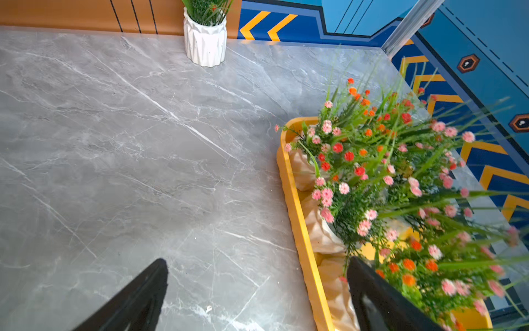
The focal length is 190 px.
the potted gypsophila at (204, 13) lateral offset from the fingertips: Left: 9.7 centimeters.
fingertip-to-white faceted pot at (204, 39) displacement: Left: 10.7 centimeters / up: 12.5 centimeters / forward: 36.9 centimeters.
fingertips to the potted gypsophila at (204, 13) along approach axis: 34.9 centimeters.
